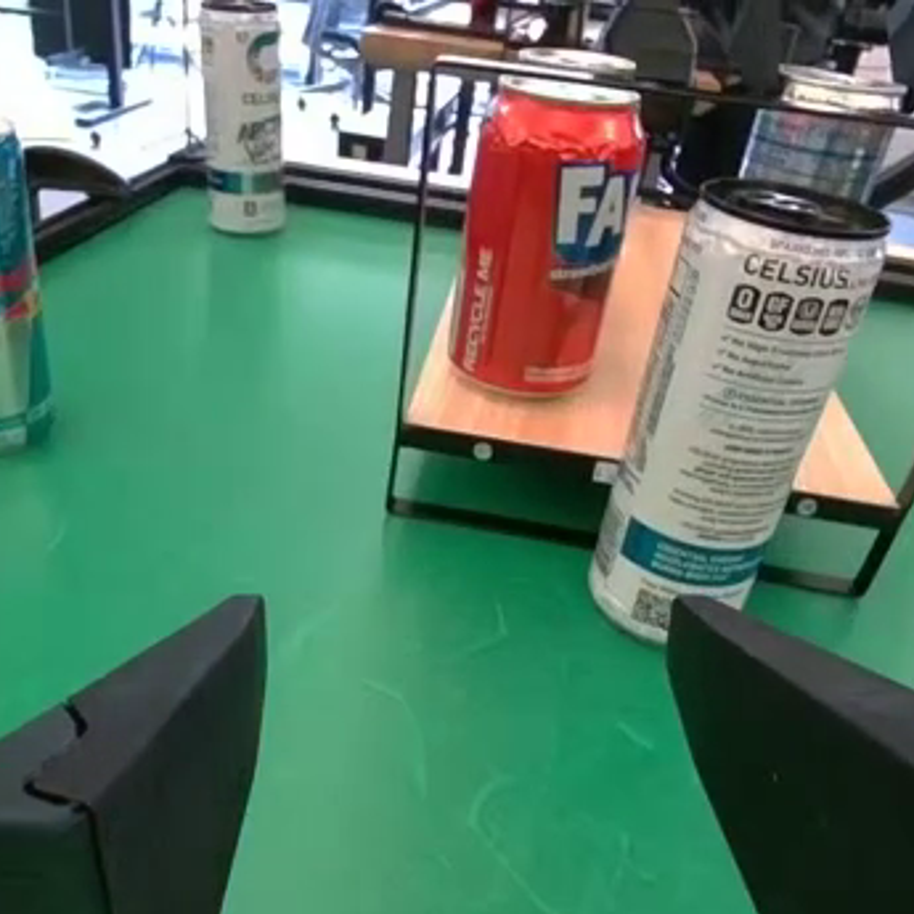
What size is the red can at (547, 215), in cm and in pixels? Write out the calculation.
Physical size ~ 12.1 cm
Edges: (514, 393), (573, 83)
Size in the image = sqrt((573 - 514)**2 + (393 - 83)**2) = 316 px
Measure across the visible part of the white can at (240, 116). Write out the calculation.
Physical size ~ 5.0 cm
Edges: (206, 117), (278, 115)
Size in the image = sqrt((278 - 206)**2 + (117 - 115)**2) = 72 px
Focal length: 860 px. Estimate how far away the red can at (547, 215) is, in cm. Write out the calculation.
Distance = focal length * physical size / size in the image = 860 * 12.1 / 316 = 32.9 cm
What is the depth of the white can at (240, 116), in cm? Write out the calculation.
Distance = focal length * physical size / size in the image = 860 * 5.0 / 72 = 59.7 cm
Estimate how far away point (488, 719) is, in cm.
28.0
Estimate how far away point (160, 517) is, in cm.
35.2
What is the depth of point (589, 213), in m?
0.321
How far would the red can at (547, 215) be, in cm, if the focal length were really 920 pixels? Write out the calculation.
Distance = focal length * physical size / size in the image = 920 * 12.1 / 316 = 35.2 cm
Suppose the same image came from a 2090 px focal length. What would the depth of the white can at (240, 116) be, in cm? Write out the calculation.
Distance = focal length * physical size / size in the image = 2090 * 5.0 / 72 = 145.1 cm
